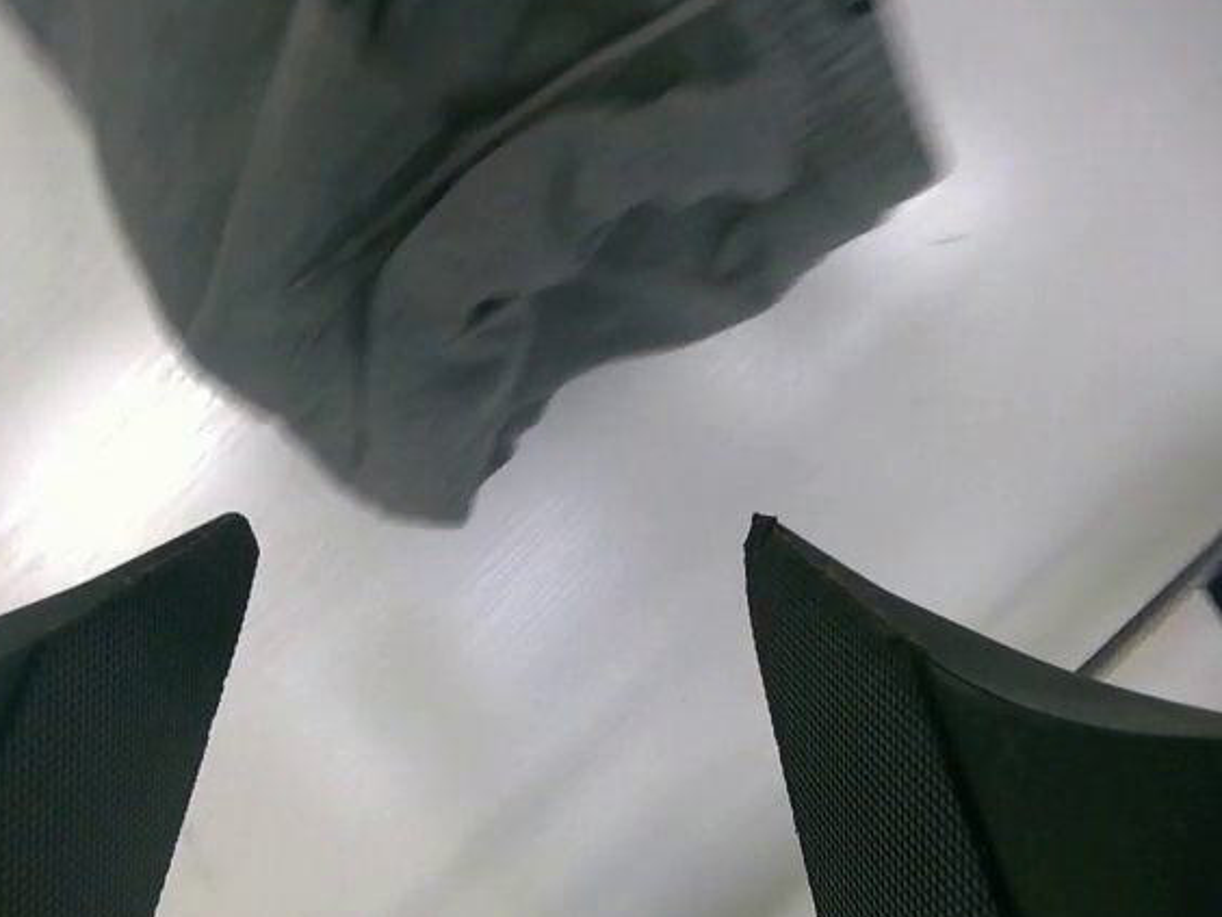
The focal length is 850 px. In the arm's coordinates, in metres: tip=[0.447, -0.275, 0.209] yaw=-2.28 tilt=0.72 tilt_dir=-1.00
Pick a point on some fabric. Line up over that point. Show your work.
Fabric: pixel (438, 159)
Going straight down, the gripper lands at: (411, 397)
Error right in the picture ≈ 0.011 m
Error up in the picture ≈ 0.078 m
Picture right, in the arm's axes = (cos(yaw), sin(yaw)) = (cos(-2.28), sin(-2.28)) = (-0.651, -0.759)
Picture up, in the arm's axes = (-sin(yaw), cos(yaw)) = (0.759, -0.651)
Move = error right × picture right + error up × picture up = 0.011 × (-0.651, -0.759) + 0.078 × (0.759, -0.651) = (0.052, -0.059) m
Target = tip + move = (0.447, -0.275) + (0.052, -0.059) = (0.499, -0.334) m
Distance to move = √(0.052² + (-0.059)²) = 0.079 m
Lined up before moving (within 0.02 m)? 0.079 ≥ 0.02, so no
